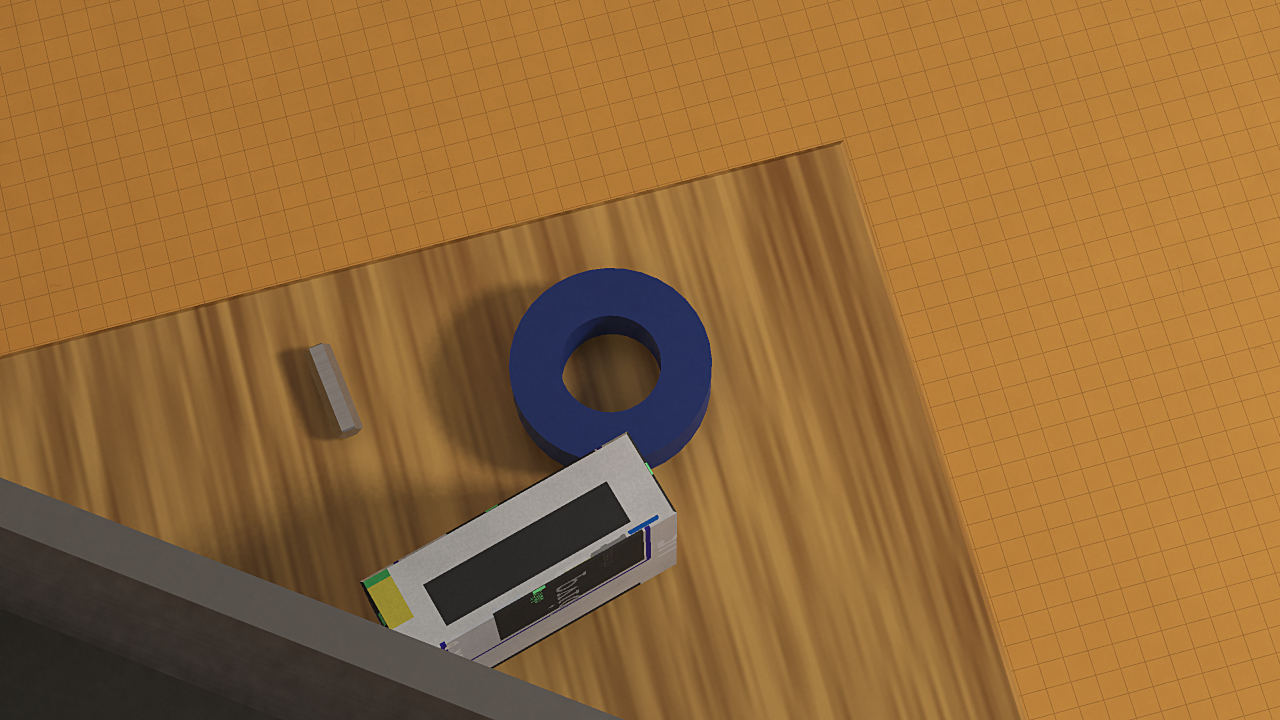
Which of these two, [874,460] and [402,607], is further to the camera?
[874,460]

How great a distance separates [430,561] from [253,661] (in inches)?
2.77

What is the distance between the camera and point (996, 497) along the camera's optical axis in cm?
152.2

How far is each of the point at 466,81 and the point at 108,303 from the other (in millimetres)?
243

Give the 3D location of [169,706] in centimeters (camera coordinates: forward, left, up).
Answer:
(85.1, 14.6, -10.7)

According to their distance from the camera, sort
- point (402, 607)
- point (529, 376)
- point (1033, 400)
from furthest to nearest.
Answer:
point (1033, 400) → point (529, 376) → point (402, 607)

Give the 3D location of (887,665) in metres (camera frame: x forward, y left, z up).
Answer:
(0.856, -0.077, -0.095)

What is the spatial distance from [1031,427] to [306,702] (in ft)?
2.664

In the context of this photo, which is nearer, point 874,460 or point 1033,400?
point 874,460

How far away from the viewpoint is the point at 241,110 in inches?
62.88

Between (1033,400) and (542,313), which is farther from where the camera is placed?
(1033,400)

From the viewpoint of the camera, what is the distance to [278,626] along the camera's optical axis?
68.8 cm

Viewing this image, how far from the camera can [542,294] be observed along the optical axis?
874 mm

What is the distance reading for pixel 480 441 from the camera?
87.9 cm

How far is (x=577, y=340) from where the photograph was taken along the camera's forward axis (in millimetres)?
882

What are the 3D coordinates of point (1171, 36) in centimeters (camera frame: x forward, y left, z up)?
(160.5, -31.0, 18.9)

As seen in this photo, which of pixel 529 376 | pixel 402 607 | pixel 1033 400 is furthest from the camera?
pixel 1033 400

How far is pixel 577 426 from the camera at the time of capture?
86.0 cm

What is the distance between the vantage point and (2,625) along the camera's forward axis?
859 millimetres

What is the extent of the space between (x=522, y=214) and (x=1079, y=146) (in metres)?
0.323

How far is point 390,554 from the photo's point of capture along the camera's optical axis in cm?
86.8

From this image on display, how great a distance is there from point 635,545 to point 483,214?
78.1 cm

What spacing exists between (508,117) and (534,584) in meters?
0.824
